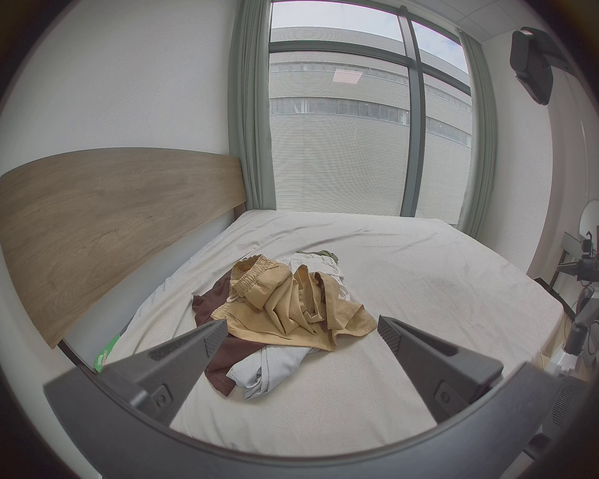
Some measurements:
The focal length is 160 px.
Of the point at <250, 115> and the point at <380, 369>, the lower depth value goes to the point at <380, 369>.
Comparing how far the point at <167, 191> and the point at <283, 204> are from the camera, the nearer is the point at <167, 191>.
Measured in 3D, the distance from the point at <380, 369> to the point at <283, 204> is 1424 millimetres.
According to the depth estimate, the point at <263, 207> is 1426 millimetres from the camera.
